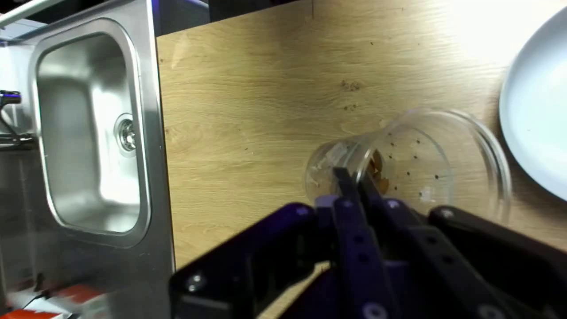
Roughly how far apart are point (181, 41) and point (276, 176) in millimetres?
272

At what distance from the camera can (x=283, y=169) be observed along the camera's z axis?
46.6 cm

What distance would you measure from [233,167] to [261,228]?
0.405 m

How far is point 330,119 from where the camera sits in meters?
0.423

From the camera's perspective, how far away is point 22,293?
3.163 ft

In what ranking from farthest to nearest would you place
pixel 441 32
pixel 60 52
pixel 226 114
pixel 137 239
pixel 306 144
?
pixel 60 52
pixel 137 239
pixel 226 114
pixel 306 144
pixel 441 32

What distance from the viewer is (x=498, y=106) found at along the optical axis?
0.336 metres

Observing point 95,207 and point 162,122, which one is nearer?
point 162,122

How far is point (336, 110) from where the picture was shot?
418mm

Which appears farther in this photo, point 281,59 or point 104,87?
point 104,87

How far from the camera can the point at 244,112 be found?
485 millimetres

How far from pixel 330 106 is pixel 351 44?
80mm

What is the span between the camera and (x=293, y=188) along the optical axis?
0.462 metres

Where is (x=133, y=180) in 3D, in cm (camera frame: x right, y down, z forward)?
(-40.3, 5.4, 85.6)

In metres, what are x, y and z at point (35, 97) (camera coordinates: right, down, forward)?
(-0.628, -0.159, 0.814)

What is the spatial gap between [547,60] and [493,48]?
0.047 meters

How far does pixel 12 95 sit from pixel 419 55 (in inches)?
37.75

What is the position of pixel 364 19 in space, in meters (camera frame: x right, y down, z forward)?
(0.094, -0.169, 0.390)

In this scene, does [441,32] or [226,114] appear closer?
[441,32]

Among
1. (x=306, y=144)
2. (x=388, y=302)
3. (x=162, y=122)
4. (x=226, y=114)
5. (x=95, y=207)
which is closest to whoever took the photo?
(x=388, y=302)

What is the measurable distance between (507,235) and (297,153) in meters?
0.351

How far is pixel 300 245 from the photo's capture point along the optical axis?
0.396 feet

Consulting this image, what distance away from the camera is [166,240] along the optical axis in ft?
2.011
